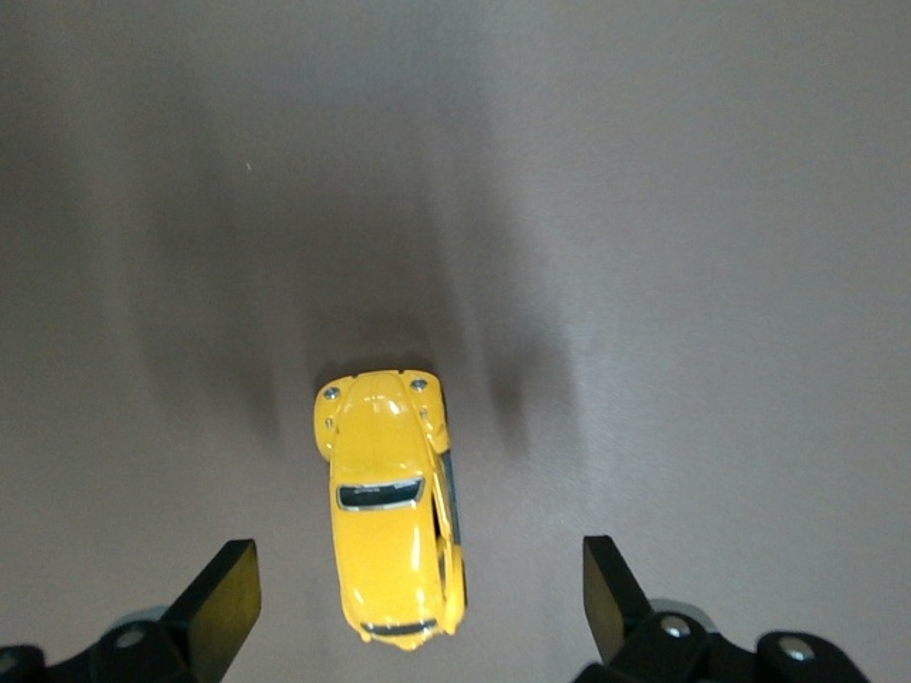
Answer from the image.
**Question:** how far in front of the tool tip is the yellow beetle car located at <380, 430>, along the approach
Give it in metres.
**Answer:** 0.020 metres

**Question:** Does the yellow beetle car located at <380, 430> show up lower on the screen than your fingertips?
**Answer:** no

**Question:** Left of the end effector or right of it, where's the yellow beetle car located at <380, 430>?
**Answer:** left

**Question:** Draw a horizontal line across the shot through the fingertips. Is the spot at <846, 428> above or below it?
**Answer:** above

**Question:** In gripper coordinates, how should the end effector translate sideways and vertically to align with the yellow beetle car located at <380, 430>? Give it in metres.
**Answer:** left 0.015 metres, up 0.029 metres

